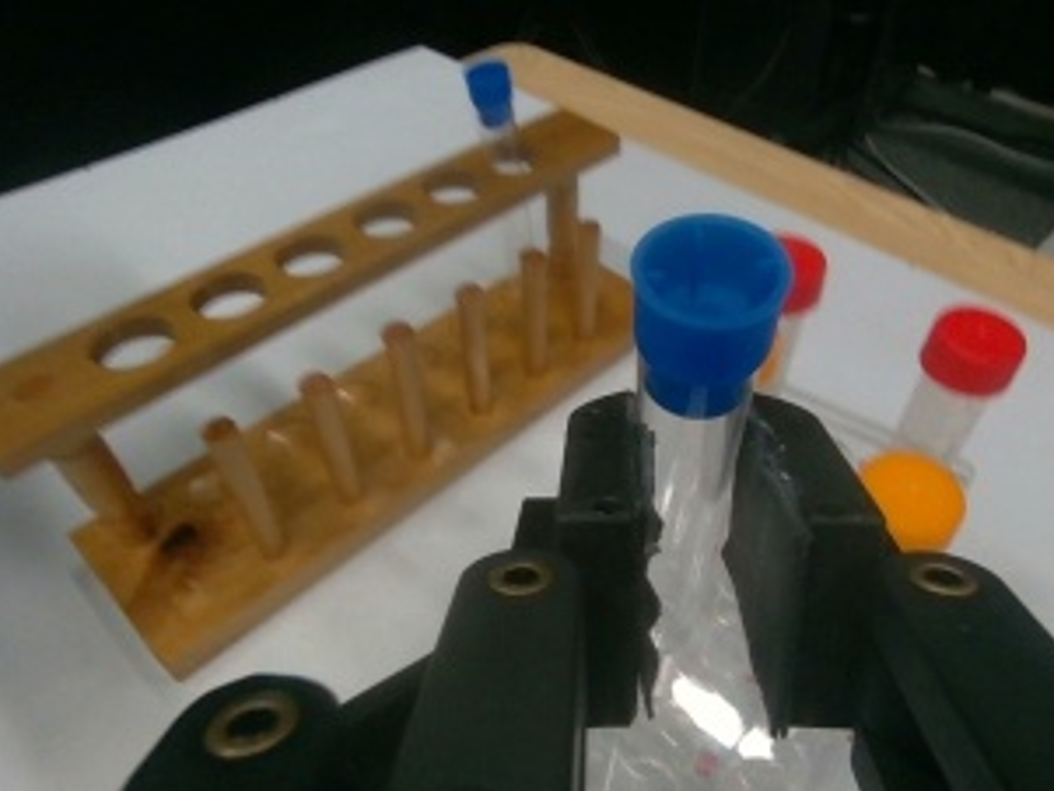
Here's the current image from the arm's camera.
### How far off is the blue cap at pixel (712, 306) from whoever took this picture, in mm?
68mm

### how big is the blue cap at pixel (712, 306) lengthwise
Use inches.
0.7in

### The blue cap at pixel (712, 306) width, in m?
0.012m

